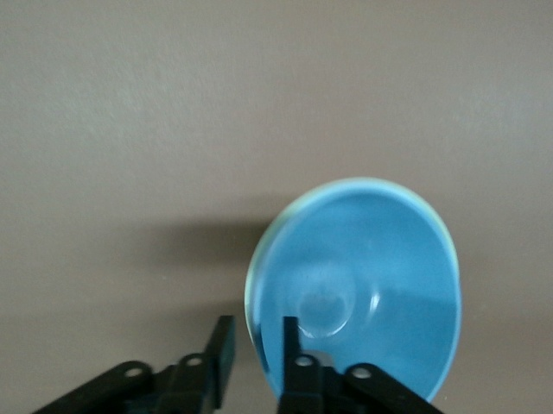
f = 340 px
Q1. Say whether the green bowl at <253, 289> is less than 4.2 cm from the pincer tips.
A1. yes

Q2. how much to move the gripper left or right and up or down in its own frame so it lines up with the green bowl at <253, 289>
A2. left: 0.3 cm, then up: 2.0 cm

